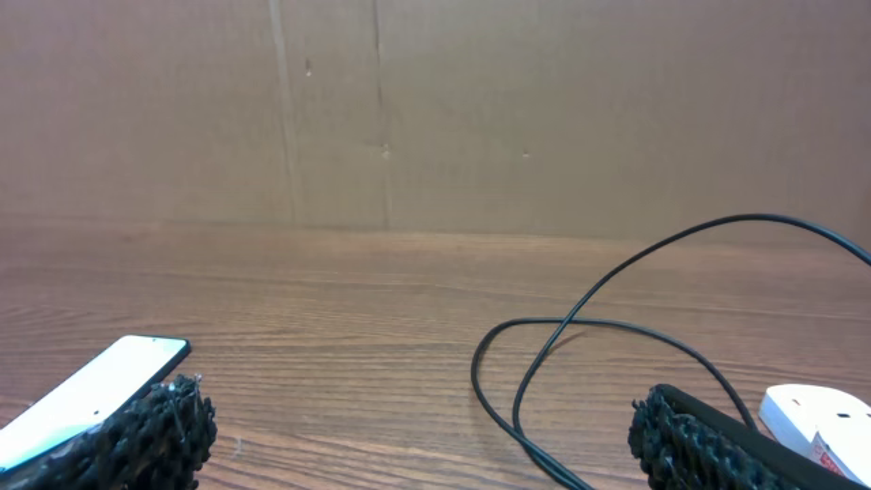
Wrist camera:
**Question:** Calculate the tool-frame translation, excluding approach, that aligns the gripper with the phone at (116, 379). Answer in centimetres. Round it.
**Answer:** 26 to the left, 18 down

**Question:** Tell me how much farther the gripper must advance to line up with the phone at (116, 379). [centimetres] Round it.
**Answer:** 21

